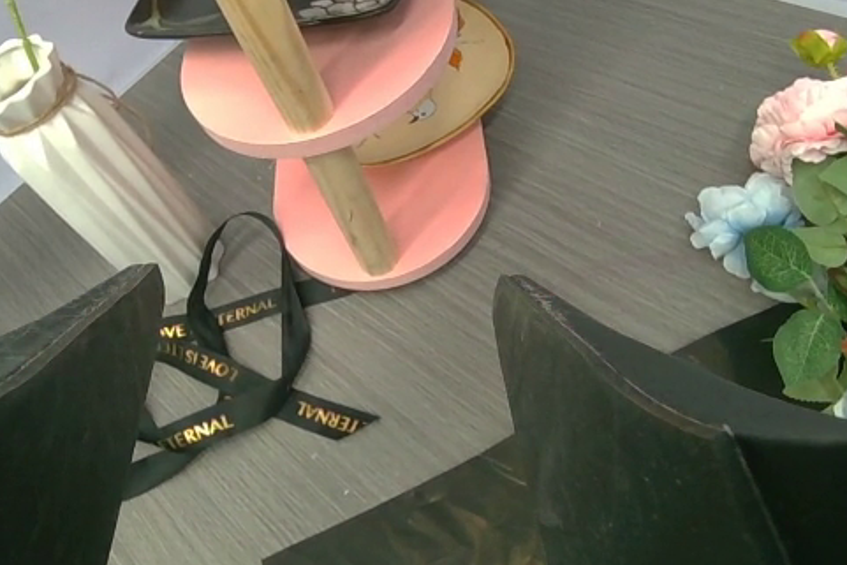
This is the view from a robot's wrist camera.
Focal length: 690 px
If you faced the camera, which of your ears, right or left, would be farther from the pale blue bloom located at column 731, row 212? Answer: Right.
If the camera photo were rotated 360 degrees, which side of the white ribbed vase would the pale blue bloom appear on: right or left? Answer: Right.
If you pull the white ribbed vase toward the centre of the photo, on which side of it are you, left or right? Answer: Right.
